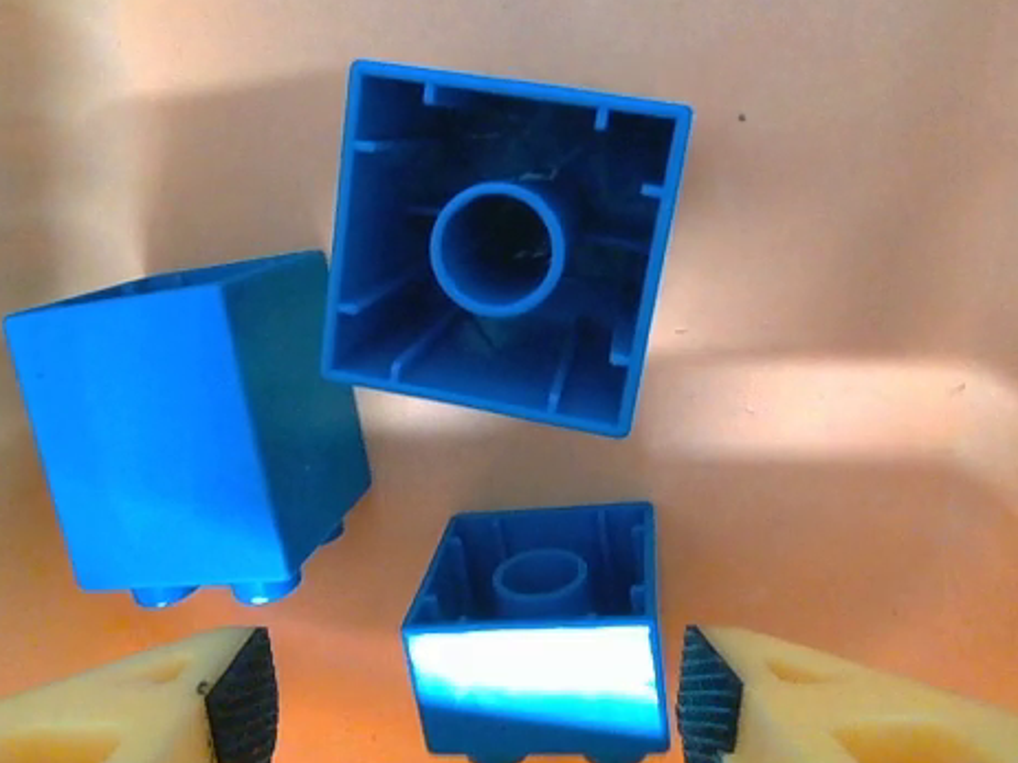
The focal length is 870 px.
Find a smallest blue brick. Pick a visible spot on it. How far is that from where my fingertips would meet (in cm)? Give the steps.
Where the fingertips would meet: at (479, 670), depth ≈ 9.3 cm
Smallest blue brick: at (537, 667), depth ≈ 9.8 cm
Ahead = object depth − fingertip depth = 9.8 − 9.3 = 0.5 cm
Right of the fingertips ≈ 0.7 cm
Down from the fingertips ≈ 0.1 cm
Total distance = √(ahead² + right² + down²) = √(0.5² + 0.7² + 0.1²) = 0.9 cm
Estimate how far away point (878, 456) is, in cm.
12.4
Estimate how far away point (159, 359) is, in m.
0.103
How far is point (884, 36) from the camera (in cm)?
11.3
